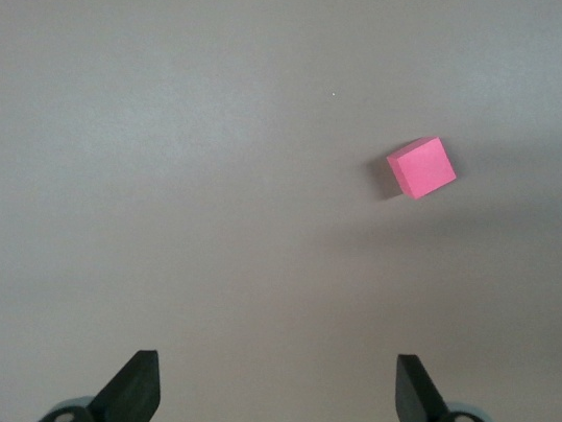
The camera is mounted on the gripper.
> In the actual world, the spot at pixel [275, 125] is how far from the spot at pixel [554, 265]?
1: 30.2 cm
2: 71.2 cm
3: 46.4 cm
4: 109.2 cm
3
> Not the pixel distance, the real one: how far is the spot at pixel [199, 274] from the spot at pixel [126, 232]?
1: 12.2 cm
2: 6.0 cm
3: 25.0 cm
4: 51.3 cm
1
> distance from camera to the spot at pixel [554, 265]?
1: 32.4 cm
2: 58.0 cm
2
> Report the depth value at the spot at pixel [199, 274].
1: 61.0 cm
2: 97.1 cm
1
> how far away is the spot at pixel [458, 262] from the camera in this shot
1: 106.0 cm
2: 58.7 cm
2
